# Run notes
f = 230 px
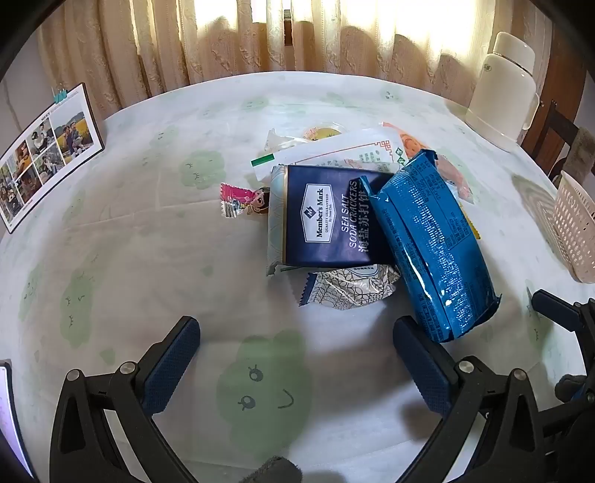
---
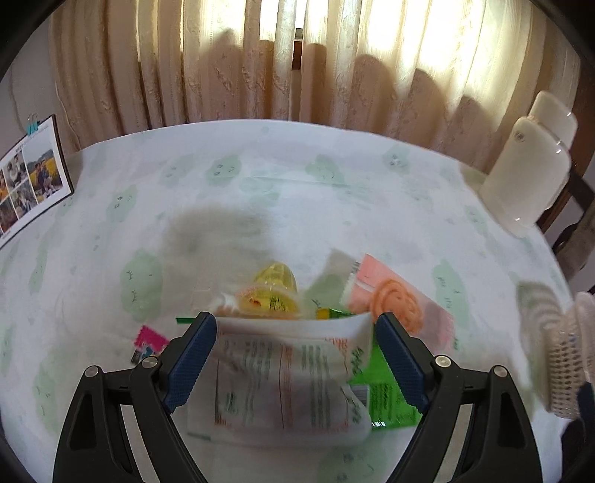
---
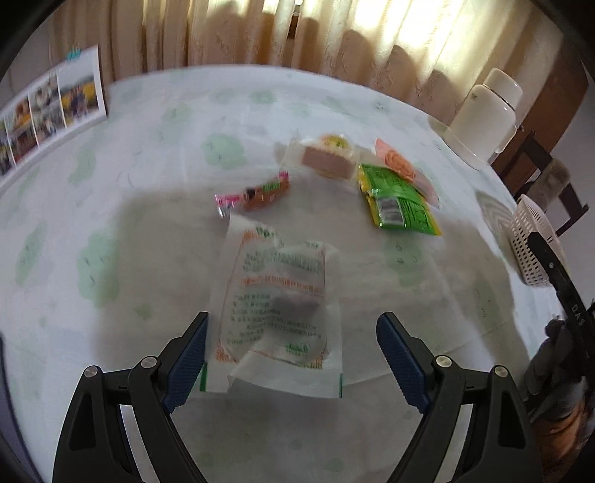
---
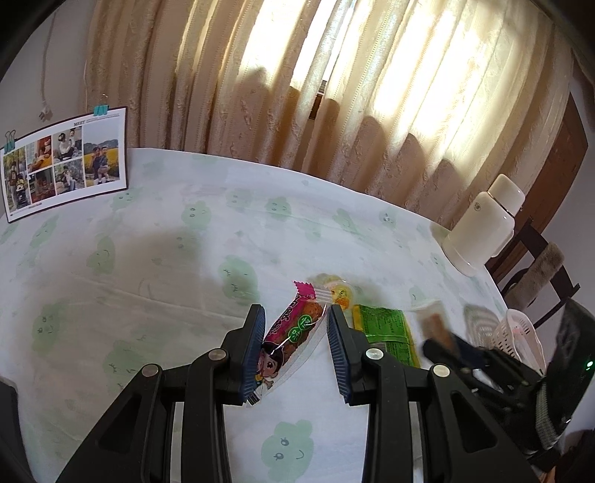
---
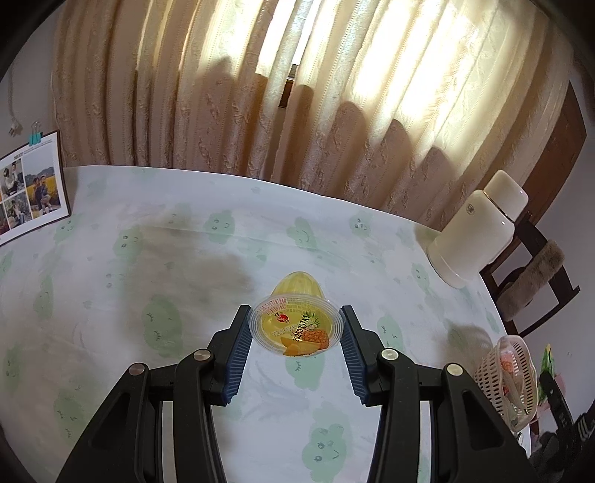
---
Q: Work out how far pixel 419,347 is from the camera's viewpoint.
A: 269 millimetres.
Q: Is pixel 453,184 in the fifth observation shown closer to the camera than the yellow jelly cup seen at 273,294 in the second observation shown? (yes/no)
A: No.
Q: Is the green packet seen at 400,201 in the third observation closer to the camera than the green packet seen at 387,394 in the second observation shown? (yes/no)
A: No.
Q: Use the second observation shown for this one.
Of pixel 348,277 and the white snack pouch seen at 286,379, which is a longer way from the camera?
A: Pixel 348,277.
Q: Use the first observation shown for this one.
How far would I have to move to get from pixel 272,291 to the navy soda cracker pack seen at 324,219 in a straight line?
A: 47 millimetres.
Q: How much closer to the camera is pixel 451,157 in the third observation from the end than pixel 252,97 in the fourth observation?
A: 340 millimetres.
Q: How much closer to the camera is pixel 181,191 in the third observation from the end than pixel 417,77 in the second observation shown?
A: 363 millimetres.
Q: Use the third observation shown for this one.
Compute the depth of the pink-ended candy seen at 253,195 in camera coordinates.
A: 171 millimetres.
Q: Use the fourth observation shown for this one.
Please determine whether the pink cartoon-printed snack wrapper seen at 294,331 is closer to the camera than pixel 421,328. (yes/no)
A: Yes.
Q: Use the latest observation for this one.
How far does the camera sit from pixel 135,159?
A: 692 millimetres.
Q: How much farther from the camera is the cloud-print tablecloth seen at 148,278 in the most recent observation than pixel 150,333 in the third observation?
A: 107 millimetres.
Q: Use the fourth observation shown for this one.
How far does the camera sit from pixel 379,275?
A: 337 millimetres.
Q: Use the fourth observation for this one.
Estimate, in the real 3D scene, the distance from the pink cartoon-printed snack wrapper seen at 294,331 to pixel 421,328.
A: 261 millimetres.
